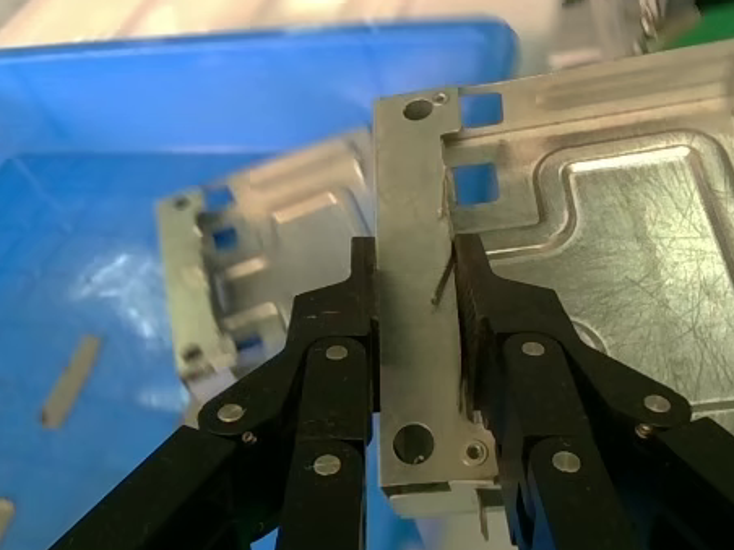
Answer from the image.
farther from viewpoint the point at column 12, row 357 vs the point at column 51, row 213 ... The point at column 51, row 213
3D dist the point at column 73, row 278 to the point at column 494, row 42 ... 25.7 centimeters
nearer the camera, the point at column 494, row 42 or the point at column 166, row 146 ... The point at column 494, row 42
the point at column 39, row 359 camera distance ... 36.1 centimeters
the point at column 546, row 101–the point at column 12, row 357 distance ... 30.0 centimeters
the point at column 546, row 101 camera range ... 20.9 centimeters
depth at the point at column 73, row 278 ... 39.3 centimeters
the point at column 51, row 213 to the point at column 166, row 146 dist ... 8.1 centimeters
